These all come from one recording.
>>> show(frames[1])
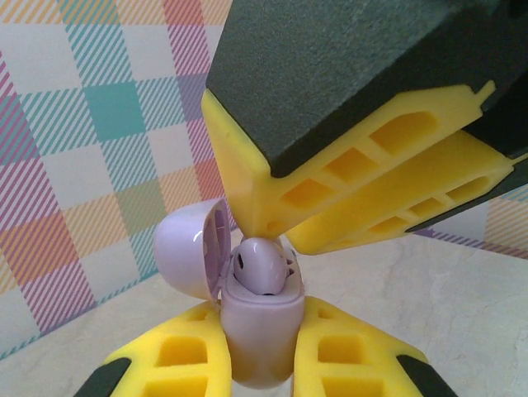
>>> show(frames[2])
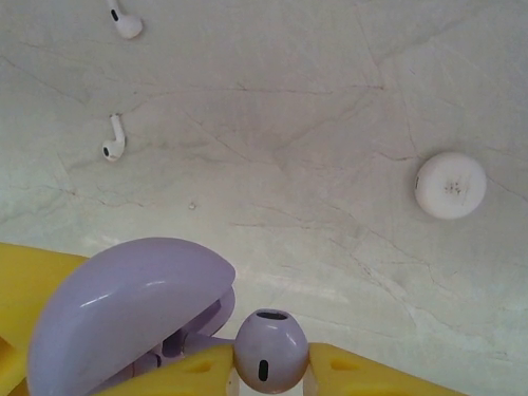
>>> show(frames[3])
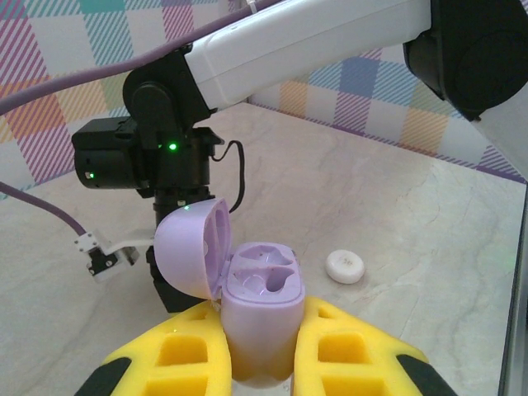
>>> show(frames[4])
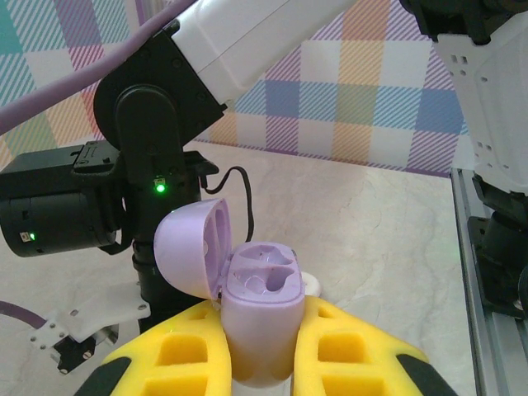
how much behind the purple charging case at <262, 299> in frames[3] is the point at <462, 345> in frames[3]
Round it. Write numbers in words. twenty-seven centimetres
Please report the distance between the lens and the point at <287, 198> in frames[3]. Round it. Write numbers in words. fifty-six centimetres
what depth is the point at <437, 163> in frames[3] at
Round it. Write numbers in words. sixty-seven centimetres
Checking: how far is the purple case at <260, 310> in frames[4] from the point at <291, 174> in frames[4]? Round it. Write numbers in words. sixty-four centimetres
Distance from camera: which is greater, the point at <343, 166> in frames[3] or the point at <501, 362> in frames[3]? the point at <343, 166> in frames[3]
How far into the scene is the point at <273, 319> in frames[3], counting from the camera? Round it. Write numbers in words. seven centimetres
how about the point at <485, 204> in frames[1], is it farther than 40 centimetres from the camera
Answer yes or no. yes
